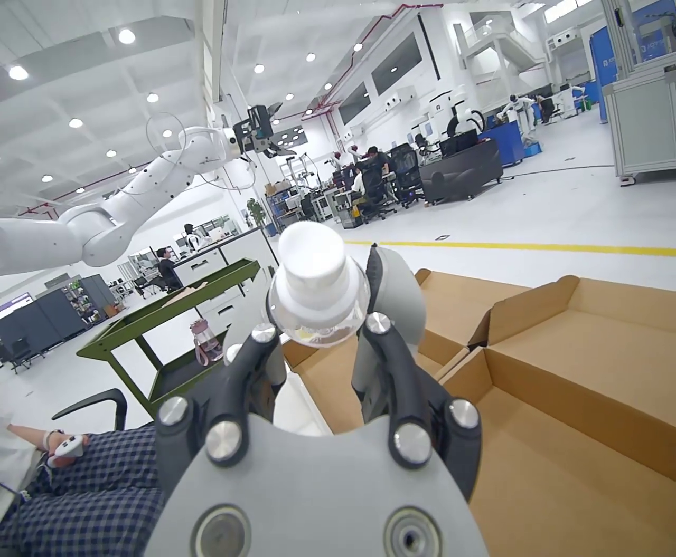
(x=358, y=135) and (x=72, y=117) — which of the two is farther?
(x=358, y=135)

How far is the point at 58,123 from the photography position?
3.99m

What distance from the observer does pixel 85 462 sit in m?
0.59

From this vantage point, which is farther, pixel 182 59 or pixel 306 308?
pixel 182 59

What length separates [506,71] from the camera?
17.927ft

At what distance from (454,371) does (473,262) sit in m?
1.83

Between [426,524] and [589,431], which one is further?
[589,431]

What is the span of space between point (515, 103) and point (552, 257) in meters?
6.16

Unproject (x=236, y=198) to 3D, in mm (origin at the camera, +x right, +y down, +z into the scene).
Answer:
(-2342, -1766, 6349)

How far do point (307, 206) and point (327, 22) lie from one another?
3619 millimetres

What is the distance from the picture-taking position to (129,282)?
5.95m

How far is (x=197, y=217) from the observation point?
6.48 meters

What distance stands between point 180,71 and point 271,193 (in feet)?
9.30

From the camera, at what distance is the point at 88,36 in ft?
9.20

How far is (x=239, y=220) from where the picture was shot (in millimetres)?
6467

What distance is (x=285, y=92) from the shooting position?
20.454 ft

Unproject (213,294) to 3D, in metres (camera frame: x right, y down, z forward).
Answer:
(-0.467, 0.107, 1.008)

